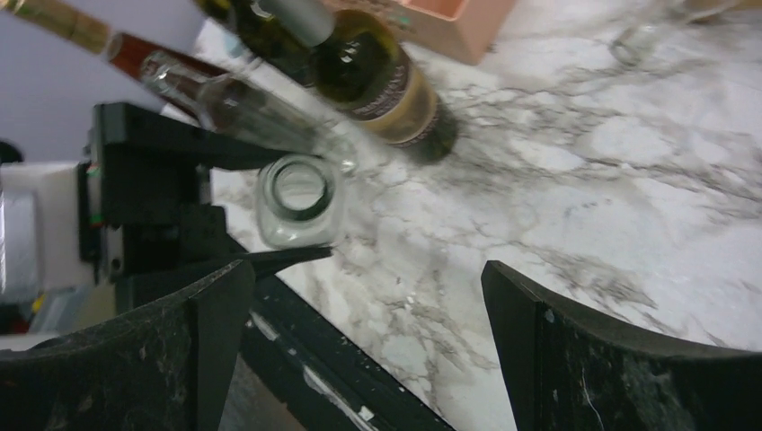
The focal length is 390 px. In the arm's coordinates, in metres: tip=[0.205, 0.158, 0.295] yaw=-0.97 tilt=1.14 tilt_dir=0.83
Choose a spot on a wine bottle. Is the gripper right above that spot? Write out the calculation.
Wine bottle: pixel (374, 84)
Going straight down, the gripper lands at: (505, 288)
Offset right in the picture ≈ -0.052 m
Offset up in the picture ≈ 0.146 m
Picture right, in the arm's axes = (cos(yaw), sin(yaw)) = (cos(-0.97), sin(-0.97)) = (0.565, -0.825)
Picture up, in the arm's axes = (-sin(yaw), cos(yaw)) = (0.825, 0.565)
Move = offset right × picture right + offset up × picture up = -0.052 × (0.565, -0.825) + 0.146 × (0.825, 0.565) = (0.091, 0.125) m
New position = tip + move = (0.205, 0.158) + (0.091, 0.125) = (0.296, 0.283) m
Length of the move = √(0.091² + 0.125²) = 0.155 m
Lined up (within 0.02 m)? 0.155 ≥ 0.02, so no
